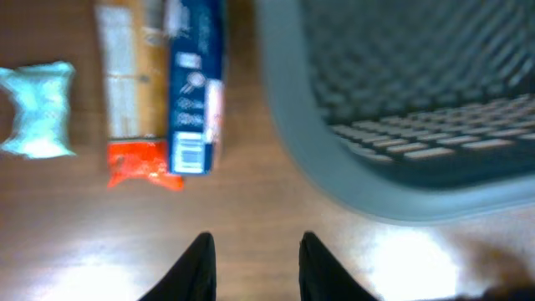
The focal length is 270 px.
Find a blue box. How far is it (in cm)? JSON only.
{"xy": [194, 84], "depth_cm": 30.7}
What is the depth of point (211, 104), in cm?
31.2
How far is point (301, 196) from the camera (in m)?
0.397
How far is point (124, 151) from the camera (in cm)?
34.3
